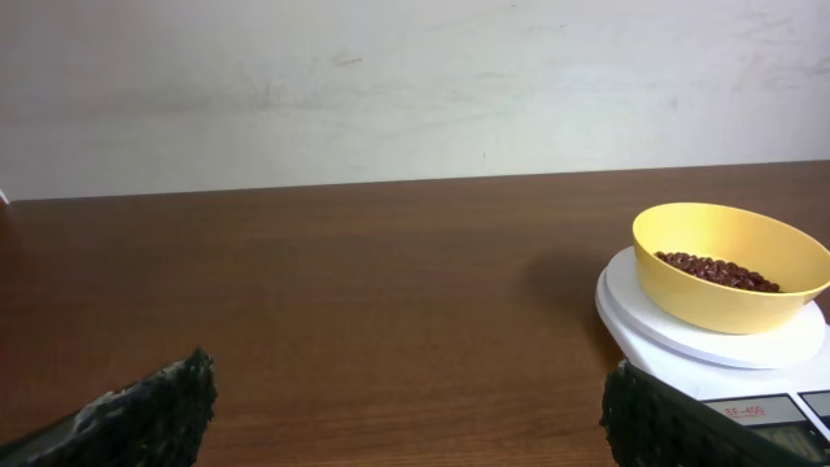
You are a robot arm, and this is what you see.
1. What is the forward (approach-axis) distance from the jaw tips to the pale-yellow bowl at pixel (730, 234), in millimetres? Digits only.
236
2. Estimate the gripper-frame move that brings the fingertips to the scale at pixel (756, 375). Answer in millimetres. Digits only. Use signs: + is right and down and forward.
223, 130, 134
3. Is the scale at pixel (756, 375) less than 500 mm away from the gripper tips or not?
yep
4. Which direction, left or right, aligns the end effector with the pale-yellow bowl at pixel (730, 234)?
right
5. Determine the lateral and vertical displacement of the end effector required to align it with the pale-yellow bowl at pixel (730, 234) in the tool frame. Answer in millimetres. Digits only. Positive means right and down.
258, 78
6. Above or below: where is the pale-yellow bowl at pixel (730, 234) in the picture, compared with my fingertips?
above
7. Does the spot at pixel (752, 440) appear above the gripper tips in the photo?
nope
